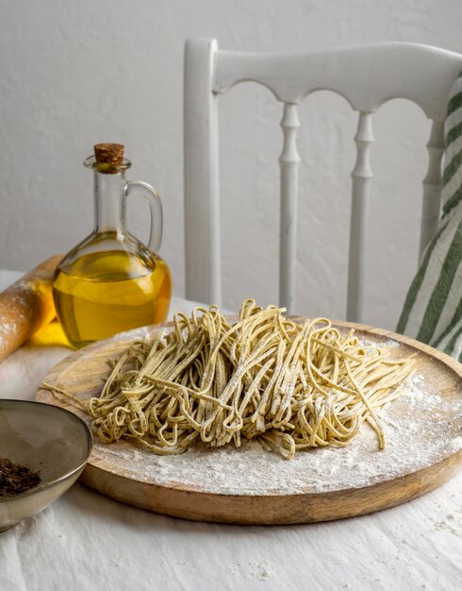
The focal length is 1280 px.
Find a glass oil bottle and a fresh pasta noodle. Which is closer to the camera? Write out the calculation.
Glass oil bottle: pixel (113, 261), depth ≈ 115.5 cm
Fresh pasta noodle: pixel (246, 384), depth ≈ 99.7 cm
Depths: 99.7 < 115.5
Closer to the camera: fresh pasta noodle
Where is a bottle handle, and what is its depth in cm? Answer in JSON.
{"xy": [154, 209], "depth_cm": 120.8}
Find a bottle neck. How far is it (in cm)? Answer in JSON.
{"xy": [109, 202], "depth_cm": 115.5}
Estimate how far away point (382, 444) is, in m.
0.955
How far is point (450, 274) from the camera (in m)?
1.245
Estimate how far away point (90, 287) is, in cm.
113.6
